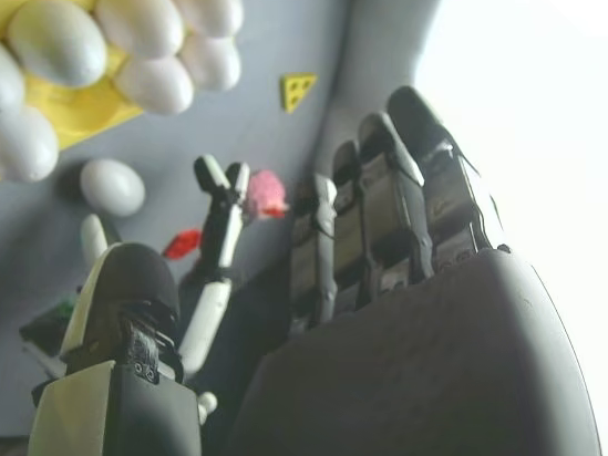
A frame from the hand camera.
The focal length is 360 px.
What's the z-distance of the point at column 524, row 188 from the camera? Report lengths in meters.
0.409 m.
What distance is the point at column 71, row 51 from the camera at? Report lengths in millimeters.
184 mm.
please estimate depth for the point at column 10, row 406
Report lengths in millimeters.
479 mm.
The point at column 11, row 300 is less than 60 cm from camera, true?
Yep.
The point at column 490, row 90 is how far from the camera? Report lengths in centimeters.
36.9 cm.
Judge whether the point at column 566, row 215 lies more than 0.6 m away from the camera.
Nope.
